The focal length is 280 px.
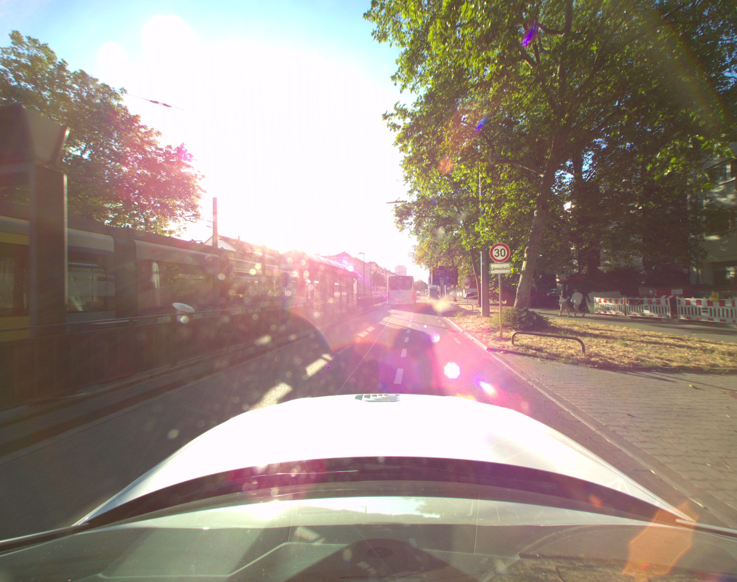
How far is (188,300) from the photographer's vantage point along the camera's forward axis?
847 centimetres

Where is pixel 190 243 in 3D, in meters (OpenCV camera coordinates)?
(-5.92, -1.46, 8.89)

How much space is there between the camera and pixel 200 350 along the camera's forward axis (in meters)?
5.60

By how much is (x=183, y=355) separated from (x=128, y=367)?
1002 mm

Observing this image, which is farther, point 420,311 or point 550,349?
point 420,311

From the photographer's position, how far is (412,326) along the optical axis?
12345mm

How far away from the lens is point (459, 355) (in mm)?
6705

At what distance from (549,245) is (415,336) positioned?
1413cm

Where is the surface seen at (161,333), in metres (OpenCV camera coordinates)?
(-3.69, 0.76, 4.79)

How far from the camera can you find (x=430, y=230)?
21568 millimetres

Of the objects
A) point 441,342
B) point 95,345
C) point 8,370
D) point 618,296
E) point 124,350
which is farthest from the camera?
point 618,296

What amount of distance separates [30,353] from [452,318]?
14234 millimetres

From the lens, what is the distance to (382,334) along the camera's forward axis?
1008 cm

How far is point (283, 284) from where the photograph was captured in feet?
39.1

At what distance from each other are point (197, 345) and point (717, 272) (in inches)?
1046

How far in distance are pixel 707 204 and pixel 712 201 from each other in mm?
250

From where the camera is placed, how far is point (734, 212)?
15.7 metres

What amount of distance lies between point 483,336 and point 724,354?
492cm

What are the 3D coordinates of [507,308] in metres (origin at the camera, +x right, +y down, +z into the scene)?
(5.42, 0.77, 11.16)

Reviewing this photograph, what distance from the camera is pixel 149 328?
180 inches

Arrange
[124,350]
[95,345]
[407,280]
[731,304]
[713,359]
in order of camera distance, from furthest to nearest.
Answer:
[407,280] → [731,304] → [713,359] → [124,350] → [95,345]

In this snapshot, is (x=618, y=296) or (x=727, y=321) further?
(x=618, y=296)

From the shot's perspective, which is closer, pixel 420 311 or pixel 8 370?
pixel 8 370
